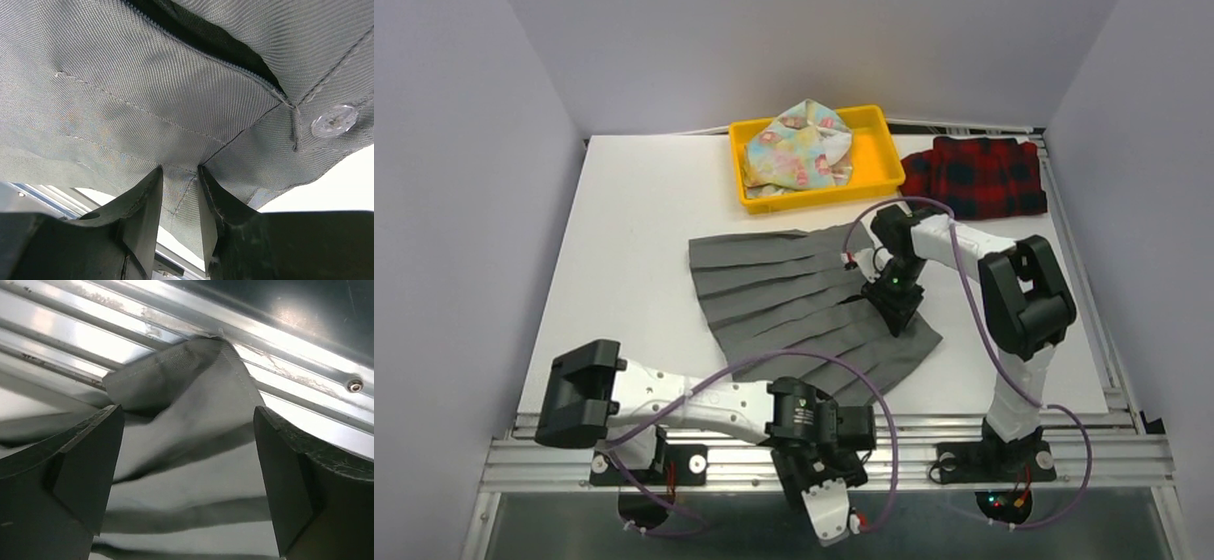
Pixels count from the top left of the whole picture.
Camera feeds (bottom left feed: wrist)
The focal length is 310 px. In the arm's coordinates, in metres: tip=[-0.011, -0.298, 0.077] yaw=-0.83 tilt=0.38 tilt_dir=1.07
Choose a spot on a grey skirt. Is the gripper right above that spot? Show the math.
Grey skirt: pixel (182, 381)
Spot straight below the gripper: (203, 354)
Error right in the picture: about -0.015 m
Error up in the picture: about -0.021 m
Picture right, in the arm's axes = (cos(yaw), sin(yaw)) = (cos(-0.83), sin(-0.83)) = (0.675, -0.738)
Picture up, in the arm's axes = (-sin(yaw), cos(yaw)) = (0.738, 0.675)
Move = error right * picture right + error up * picture up = -0.015 * (0.675, -0.738) + (-0.021) * (0.738, 0.675) = (-0.026, -0.003) m
New position = tip + move = (-0.011, -0.298) + (-0.026, -0.003) = (-0.037, -0.301) m
Length of the move = sqrt((-0.026)^2 + (-0.003)^2) = 0.026 m
Lined up (within 0.02 m)? 0.026 >= 0.02, so no
